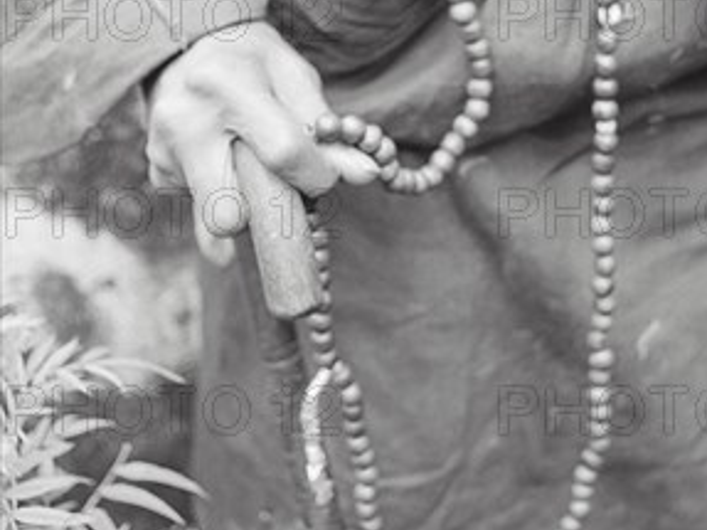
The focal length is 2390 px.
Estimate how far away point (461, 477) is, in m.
1.102
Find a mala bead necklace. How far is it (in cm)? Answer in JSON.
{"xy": [447, 154], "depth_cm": 100.5}
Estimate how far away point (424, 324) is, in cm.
107.3
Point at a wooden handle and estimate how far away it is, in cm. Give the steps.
Position in the image: (279, 237)
Endpoints: (245, 144), (304, 314)
Apparent size = sqrt((304 - 245)^2 + (314 - 144)^2) = 180 px
True size: about 6.6 cm
Depth = focal length * true size / apparent size = 2390 * 6.6 / 180 = 87.6 cm
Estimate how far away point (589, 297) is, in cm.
107.4
